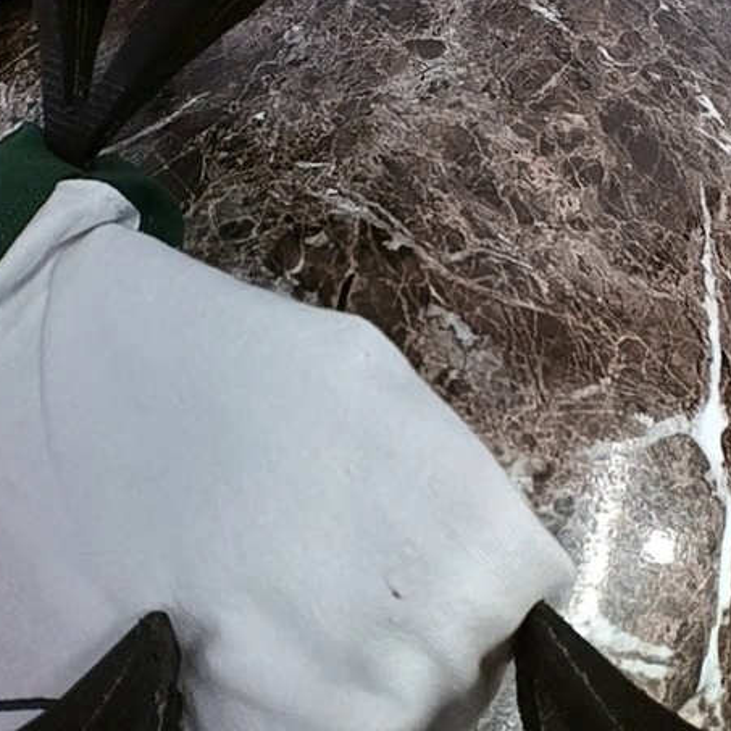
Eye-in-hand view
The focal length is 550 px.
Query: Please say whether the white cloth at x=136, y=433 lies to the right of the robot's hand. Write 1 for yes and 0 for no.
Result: 0
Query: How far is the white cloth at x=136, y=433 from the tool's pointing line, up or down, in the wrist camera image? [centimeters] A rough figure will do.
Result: up by 3
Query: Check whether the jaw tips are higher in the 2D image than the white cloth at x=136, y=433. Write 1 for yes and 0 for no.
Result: 0
